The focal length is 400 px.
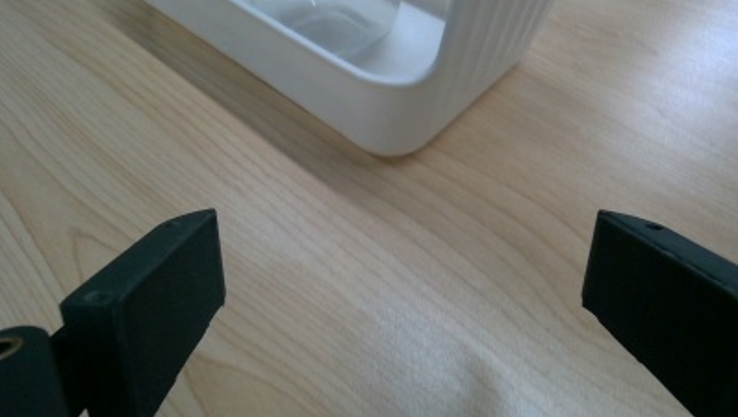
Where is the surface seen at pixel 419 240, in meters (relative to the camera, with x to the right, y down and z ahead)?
(0.020, 0.012, 0.161)

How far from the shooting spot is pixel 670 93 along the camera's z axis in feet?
0.707

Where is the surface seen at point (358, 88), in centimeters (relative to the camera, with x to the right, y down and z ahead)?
(-0.4, -4.3, 14.4)

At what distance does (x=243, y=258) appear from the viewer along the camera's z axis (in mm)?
154

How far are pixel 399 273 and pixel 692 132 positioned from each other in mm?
168

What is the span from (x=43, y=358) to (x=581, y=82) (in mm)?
247

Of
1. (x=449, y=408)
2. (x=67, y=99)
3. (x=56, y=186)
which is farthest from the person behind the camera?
(x=67, y=99)

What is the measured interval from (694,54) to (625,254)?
23.3 cm

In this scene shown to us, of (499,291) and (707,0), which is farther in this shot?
(707,0)

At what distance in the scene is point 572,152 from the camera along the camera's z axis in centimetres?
18.9

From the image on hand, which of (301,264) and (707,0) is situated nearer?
(301,264)

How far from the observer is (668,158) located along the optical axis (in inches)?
7.43

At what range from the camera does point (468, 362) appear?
134mm

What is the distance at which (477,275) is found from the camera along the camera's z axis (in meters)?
0.152

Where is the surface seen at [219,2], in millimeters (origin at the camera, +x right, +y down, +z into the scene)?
(-64, -89, 171)

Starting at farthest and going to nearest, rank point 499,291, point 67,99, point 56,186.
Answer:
point 67,99
point 56,186
point 499,291

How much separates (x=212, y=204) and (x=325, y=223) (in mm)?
49

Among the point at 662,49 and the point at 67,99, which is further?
the point at 662,49

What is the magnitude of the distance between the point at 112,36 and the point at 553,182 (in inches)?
10.08

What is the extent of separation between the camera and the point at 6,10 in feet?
0.809

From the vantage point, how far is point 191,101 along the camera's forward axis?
0.204 metres

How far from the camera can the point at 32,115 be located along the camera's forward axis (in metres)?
0.195

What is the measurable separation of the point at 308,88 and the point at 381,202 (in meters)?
0.057
